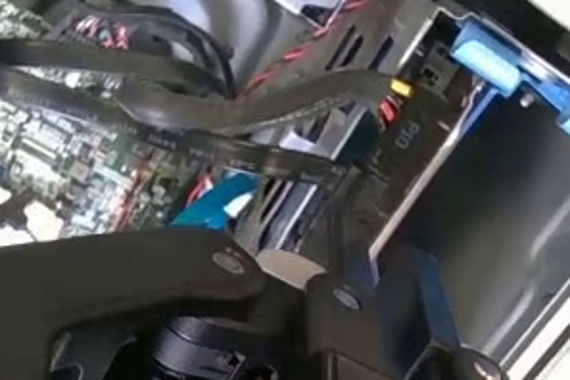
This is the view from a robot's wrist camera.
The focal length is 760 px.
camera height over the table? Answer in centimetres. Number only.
32.8
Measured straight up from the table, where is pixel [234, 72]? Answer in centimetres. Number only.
0.0
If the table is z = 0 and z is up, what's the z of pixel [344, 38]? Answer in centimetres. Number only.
9.2
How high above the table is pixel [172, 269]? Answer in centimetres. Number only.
23.3
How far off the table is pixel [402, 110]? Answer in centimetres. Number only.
14.9
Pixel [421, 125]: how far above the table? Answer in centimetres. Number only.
14.7
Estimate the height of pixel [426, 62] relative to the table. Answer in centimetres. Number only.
14.4
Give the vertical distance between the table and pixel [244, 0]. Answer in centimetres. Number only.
0.0
